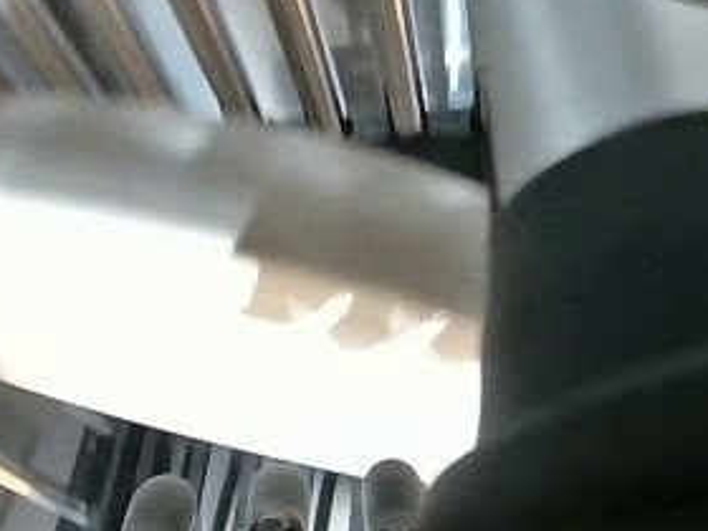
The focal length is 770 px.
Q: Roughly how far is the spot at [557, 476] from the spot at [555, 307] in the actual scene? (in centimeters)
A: About 1.3 centimeters.
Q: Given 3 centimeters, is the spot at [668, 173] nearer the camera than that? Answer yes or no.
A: No.
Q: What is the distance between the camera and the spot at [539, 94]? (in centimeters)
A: About 6.7 centimeters.
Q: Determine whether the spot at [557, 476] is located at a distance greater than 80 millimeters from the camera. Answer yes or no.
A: No.
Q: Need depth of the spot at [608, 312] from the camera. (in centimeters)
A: About 5.2 centimeters.
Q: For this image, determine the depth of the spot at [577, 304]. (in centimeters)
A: About 5.4 centimeters.
